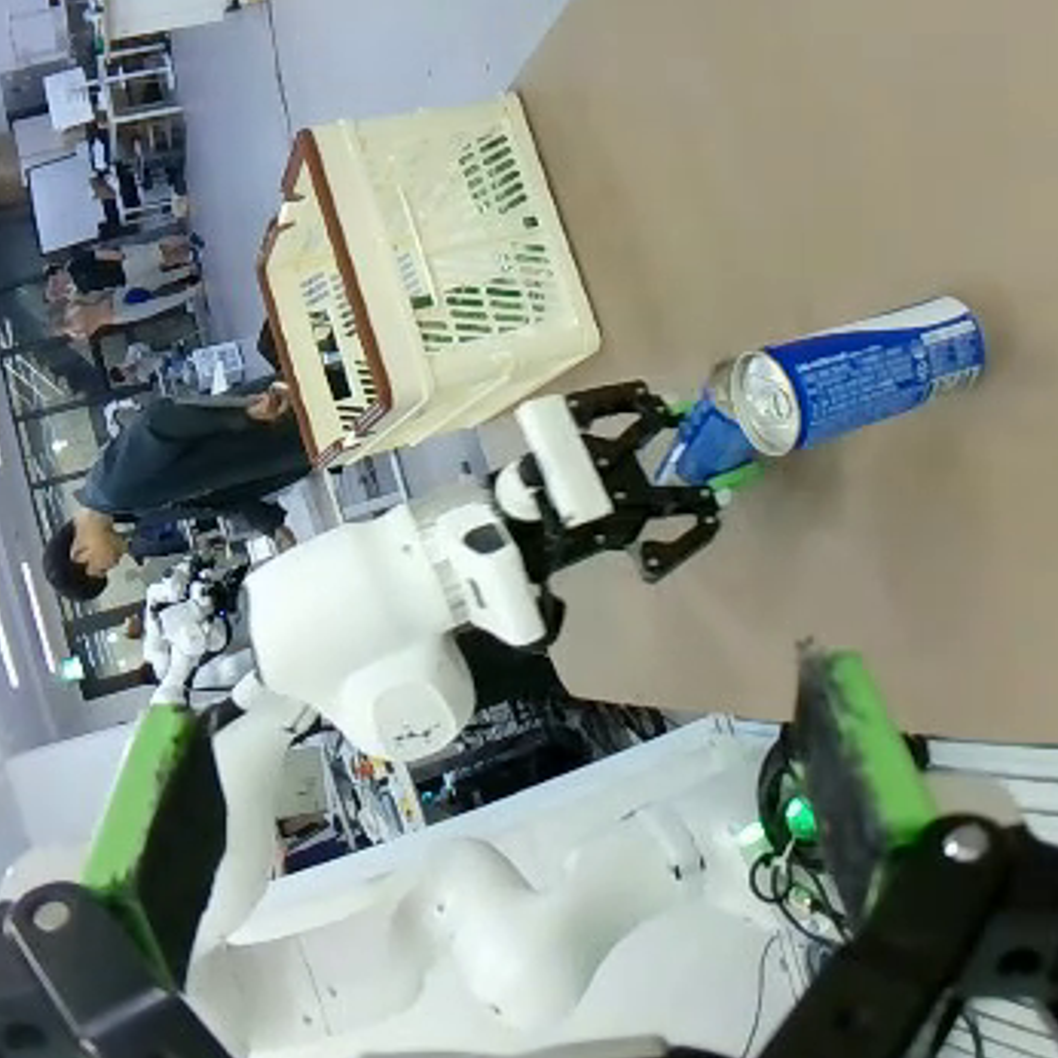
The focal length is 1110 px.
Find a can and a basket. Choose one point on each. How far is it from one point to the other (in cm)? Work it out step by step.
Can: at (808, 389), depth ≈ 52.4 cm
Basket: at (420, 282), depth ≈ 91.0 cm
Gap in the image plane ≈ 24.0 cm
Depth gap = 91.0 − 52.4 = 38.6 cm
Distance = √(gap in the image plane² + depth gap²) = √(24.0² + 38.6²) = 45.5 cm
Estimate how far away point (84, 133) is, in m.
5.37
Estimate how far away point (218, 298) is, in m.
5.88
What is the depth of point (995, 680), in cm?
60.4
